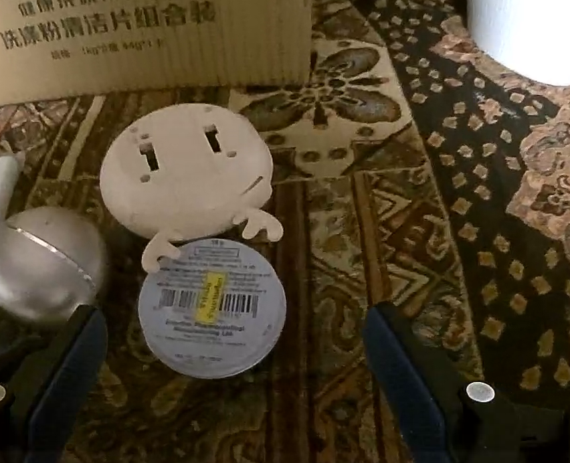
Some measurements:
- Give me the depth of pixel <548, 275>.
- The camera is 0.156 metres from pixel <548, 275>.
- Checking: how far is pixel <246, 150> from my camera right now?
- I'd estimate 0.154 metres.
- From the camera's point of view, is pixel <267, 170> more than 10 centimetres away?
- Yes.
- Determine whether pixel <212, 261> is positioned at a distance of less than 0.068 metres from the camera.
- No.
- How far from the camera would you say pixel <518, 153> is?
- Close to 0.199 metres.
